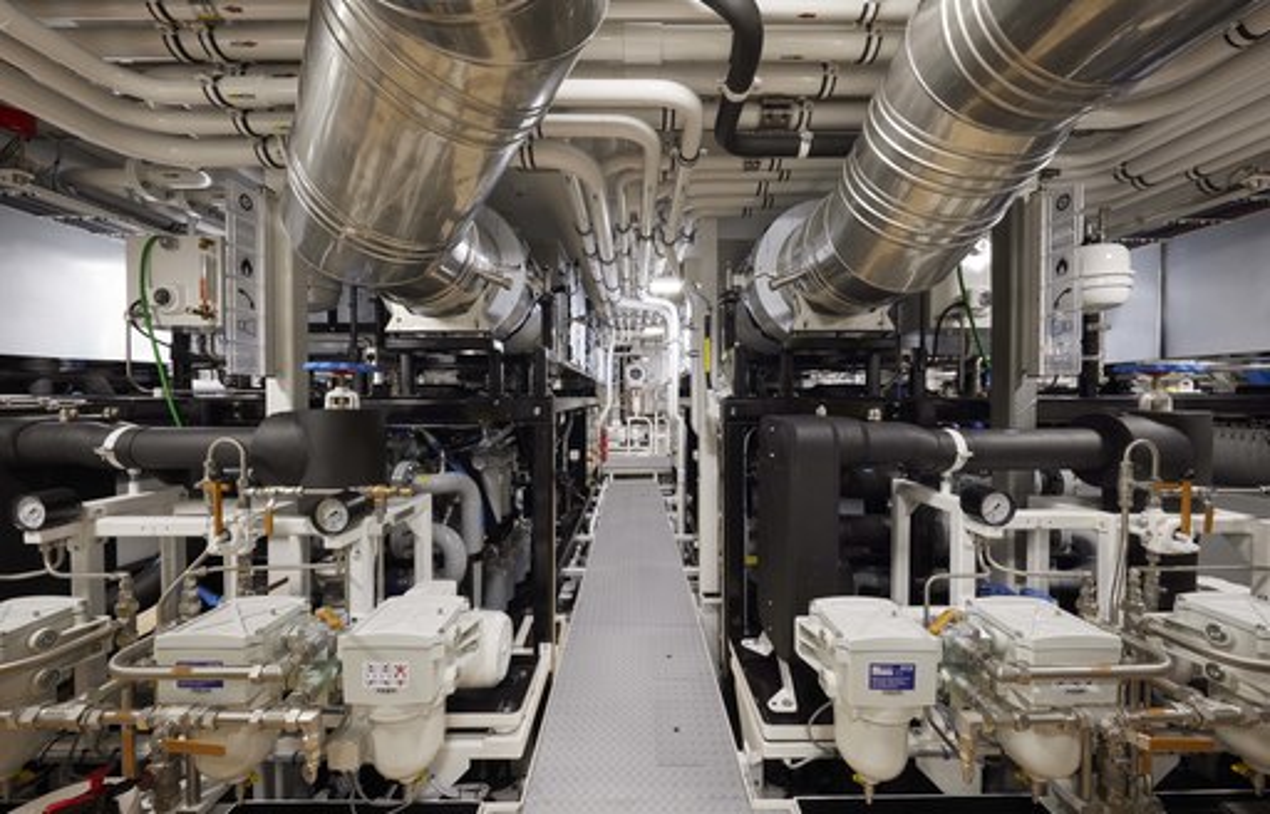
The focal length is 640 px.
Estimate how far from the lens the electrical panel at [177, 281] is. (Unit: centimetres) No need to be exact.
196 centimetres
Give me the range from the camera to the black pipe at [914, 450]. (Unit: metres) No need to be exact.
1.66 metres
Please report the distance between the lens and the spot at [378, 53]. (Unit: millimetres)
1072 millimetres
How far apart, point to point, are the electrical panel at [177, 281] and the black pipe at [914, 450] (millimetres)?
2191 millimetres
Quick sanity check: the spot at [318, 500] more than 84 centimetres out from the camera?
yes
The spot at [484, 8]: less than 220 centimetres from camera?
yes
